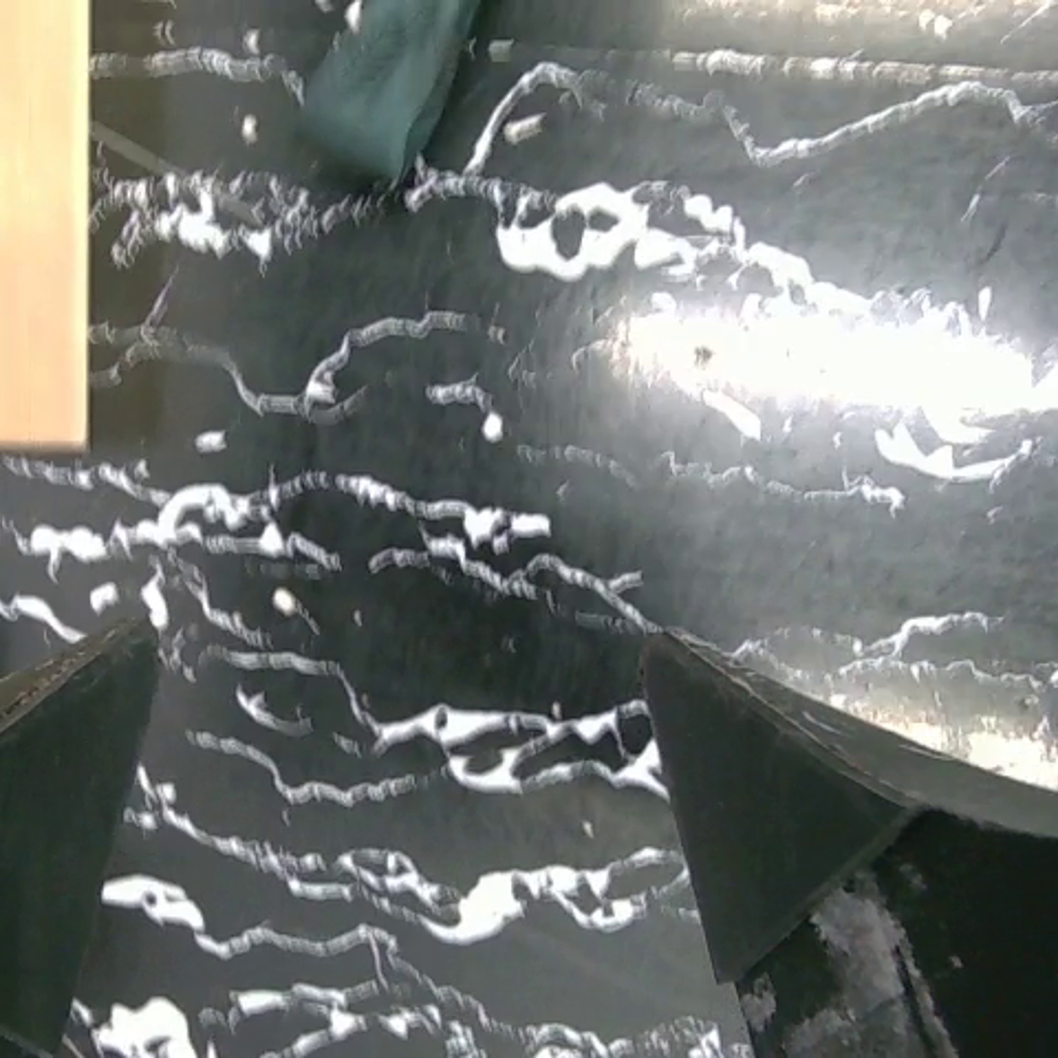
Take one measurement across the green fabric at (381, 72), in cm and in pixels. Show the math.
True span ≈ 4.0 cm
Edge pixels: (330, 55), (446, 95)
Span in pixels = √((446 − 330)² + (95 − 55)²) = 123 px
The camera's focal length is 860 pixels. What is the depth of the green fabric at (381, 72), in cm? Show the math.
Depth = focal length × true span ÷ span in pixels = 860 × 4.0 ÷ 123 = 28.0 cm
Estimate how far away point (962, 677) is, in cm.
24.8
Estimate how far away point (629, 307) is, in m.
0.258
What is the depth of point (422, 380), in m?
0.274
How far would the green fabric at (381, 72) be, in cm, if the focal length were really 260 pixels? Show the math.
Depth = focal length × true span ÷ span in pixels = 260 × 4.0 ÷ 123 = 8.5 cm
